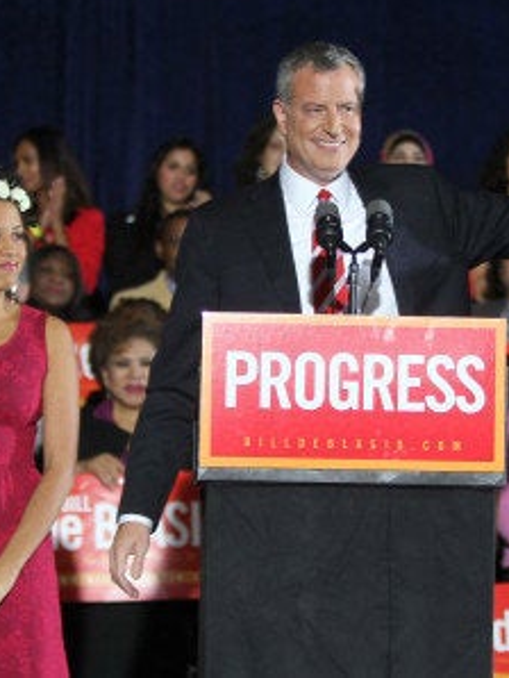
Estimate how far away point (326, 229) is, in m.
3.706
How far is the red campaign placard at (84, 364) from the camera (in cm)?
712.7
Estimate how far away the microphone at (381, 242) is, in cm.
368.0
